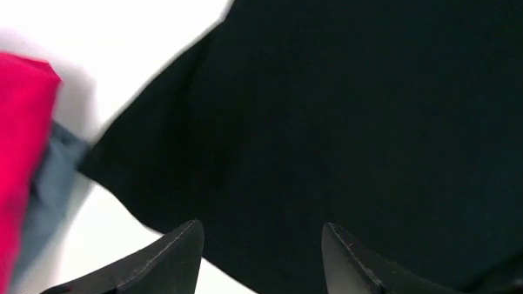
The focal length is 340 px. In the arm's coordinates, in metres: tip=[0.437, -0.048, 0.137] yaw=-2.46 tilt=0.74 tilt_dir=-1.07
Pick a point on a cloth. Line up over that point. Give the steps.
Cloth: at (381, 107)
Spot straight below the gripper: (245, 191)
Error right in the image ≈ 0.103 m
Error up in the image ≈ 0.062 m
Image right, in the arm's axes = (cos(yaw), sin(yaw)) = (cos(-2.46), sin(-2.46)) = (-0.777, -0.630)
Image up, in the arm's axes = (-sin(yaw), cos(yaw)) = (0.630, -0.777)
Move = error right × image right + error up × image up = 0.103 × (-0.777, -0.630) + 0.062 × (0.630, -0.777) = (-0.041, -0.113) m
New position = tip + move = (0.437, -0.048) + (-0.041, -0.113) = (0.396, -0.161) m
Distance to move = √((-0.041)² + (-0.113)²) = 0.120 m
Lined up already (within 0.02 m)? 0.120 ≥ 0.02, so no
